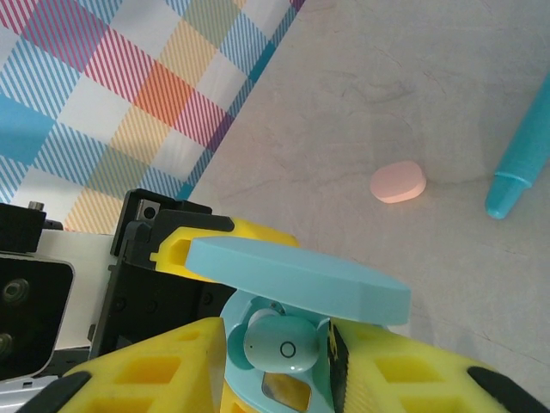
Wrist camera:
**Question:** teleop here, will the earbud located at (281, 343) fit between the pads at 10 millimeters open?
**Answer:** No

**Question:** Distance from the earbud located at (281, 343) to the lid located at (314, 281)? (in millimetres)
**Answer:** Close to 30 millimeters.

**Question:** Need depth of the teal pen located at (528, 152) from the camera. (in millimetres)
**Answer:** 296 millimeters or so.

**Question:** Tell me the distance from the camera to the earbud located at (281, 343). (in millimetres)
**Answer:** That's 93 millimeters.

